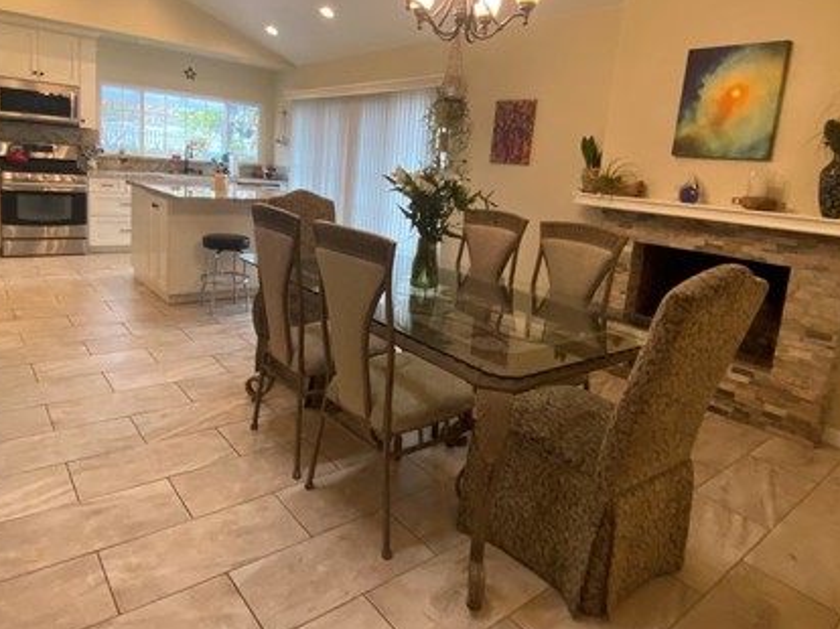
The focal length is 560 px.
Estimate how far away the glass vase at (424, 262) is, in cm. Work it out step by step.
Endpoints: (427, 237), (424, 289)
True span ~ 24.9 cm
Span in the image = sqrt((427 - 424)**2 + (289 - 237)**2) = 52 px
Distance = focal length * true span / span in the image = 560 * 24.9 / 52 = 268.2 cm
